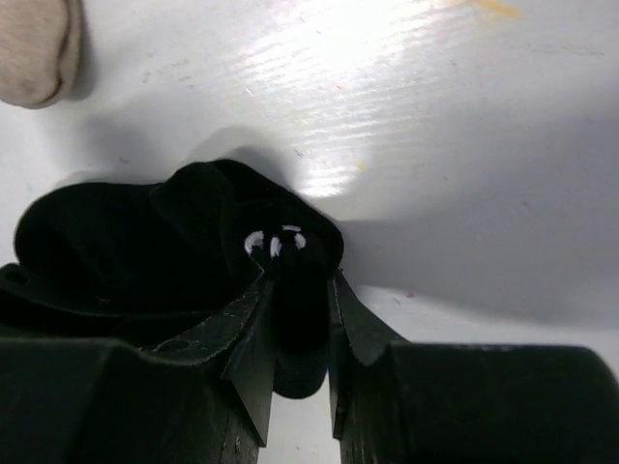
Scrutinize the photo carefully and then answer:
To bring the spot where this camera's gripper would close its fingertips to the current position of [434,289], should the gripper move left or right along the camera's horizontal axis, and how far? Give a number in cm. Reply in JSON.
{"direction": "right", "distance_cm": 4.8}

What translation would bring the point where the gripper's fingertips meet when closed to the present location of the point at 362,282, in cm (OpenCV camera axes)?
(2.3, 0.2, 0.2)

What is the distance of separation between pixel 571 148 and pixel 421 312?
76mm

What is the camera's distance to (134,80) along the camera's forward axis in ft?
0.509

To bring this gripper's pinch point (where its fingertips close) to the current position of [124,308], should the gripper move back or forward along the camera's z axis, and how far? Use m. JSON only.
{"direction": "forward", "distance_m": 0.027}

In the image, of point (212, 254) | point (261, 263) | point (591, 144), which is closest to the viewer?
point (591, 144)

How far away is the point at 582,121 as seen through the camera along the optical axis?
9.3 cm

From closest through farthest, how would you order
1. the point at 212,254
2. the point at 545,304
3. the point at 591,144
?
the point at 591,144, the point at 545,304, the point at 212,254

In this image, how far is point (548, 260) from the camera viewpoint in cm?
11.4

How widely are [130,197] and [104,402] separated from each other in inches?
6.61

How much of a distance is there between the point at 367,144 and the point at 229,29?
0.060 metres

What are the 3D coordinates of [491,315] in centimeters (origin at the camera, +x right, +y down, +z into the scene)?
(6.1, 3.0, 13.2)

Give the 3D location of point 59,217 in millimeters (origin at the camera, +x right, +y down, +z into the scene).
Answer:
(-130, -7, 190)

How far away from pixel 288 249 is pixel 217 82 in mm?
66

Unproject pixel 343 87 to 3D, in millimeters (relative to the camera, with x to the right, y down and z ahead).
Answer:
(8, -44, 117)

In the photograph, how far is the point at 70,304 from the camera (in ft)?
0.550

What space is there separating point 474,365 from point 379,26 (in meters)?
0.099

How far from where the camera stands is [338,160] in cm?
13.0

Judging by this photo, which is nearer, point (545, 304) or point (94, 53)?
point (545, 304)

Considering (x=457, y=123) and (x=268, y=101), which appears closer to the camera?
(x=457, y=123)

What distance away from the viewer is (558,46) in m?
0.089

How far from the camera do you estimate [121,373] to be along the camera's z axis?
33 millimetres

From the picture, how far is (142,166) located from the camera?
0.179 meters

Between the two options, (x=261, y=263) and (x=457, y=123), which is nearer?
(x=457, y=123)

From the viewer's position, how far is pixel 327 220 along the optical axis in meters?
0.143

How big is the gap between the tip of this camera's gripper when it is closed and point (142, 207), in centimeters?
8.7
